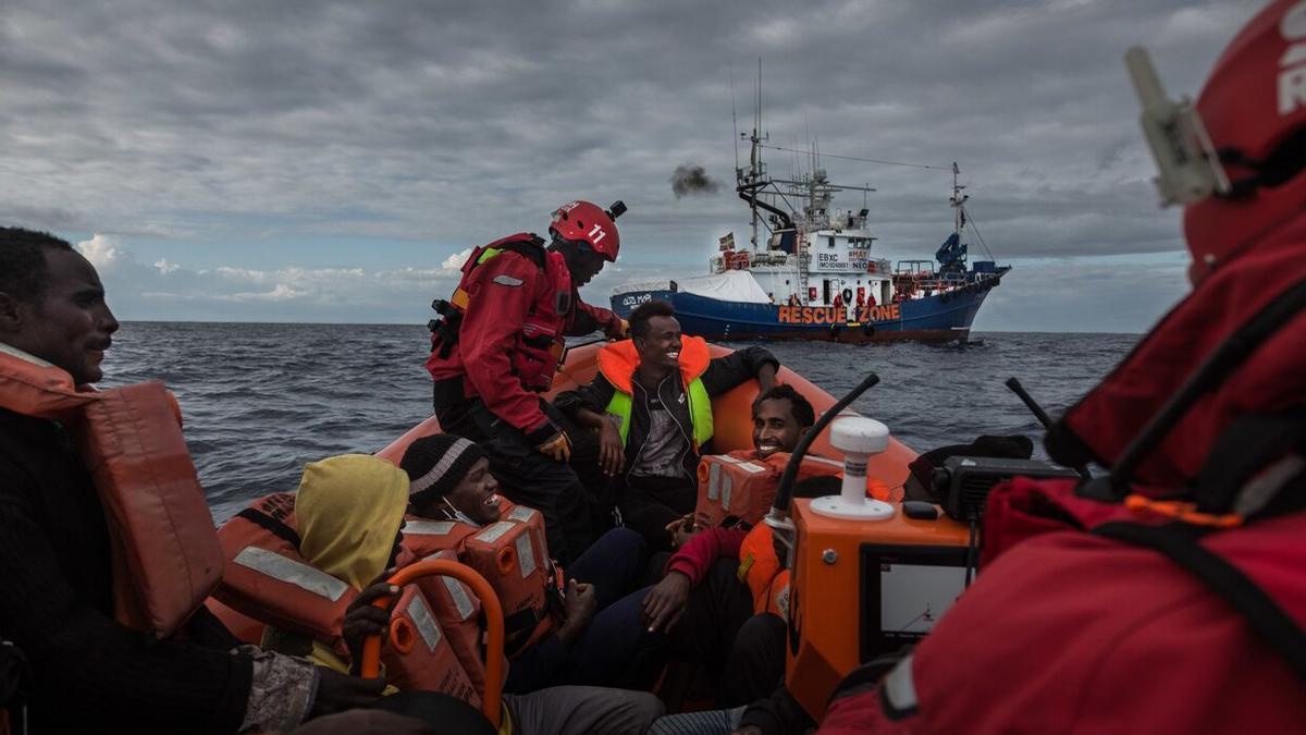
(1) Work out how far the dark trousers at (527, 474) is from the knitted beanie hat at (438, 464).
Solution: It comes to 2.1 feet.
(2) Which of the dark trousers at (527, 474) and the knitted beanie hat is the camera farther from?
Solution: The dark trousers is further.
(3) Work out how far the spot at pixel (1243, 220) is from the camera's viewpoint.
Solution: 4.9 feet from the camera.
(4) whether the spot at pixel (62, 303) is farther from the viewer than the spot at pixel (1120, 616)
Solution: yes
